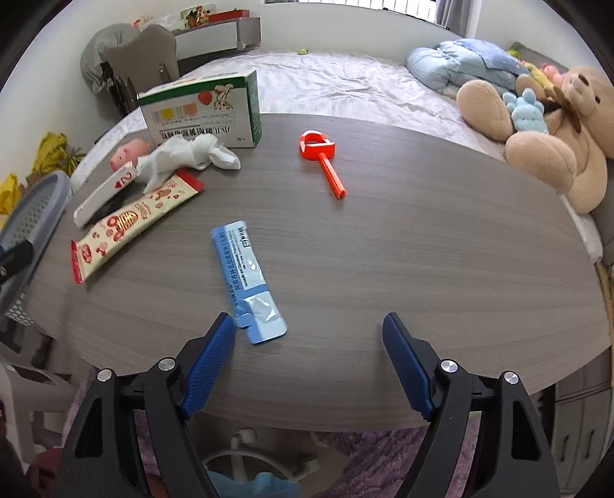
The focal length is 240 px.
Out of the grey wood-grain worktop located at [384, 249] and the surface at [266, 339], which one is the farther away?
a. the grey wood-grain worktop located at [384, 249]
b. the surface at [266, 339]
a. the grey wood-grain worktop located at [384, 249]

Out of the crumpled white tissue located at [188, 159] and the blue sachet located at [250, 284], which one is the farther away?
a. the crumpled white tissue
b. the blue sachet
a. the crumpled white tissue

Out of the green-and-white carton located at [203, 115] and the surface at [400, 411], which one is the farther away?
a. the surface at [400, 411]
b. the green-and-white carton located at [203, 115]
b. the green-and-white carton located at [203, 115]

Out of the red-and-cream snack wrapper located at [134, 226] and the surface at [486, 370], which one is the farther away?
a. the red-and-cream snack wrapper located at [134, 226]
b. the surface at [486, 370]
a. the red-and-cream snack wrapper located at [134, 226]

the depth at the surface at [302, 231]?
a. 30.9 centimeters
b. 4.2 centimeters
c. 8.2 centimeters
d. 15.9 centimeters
d. 15.9 centimeters

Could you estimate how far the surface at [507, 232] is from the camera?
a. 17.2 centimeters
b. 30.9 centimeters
a. 17.2 centimeters

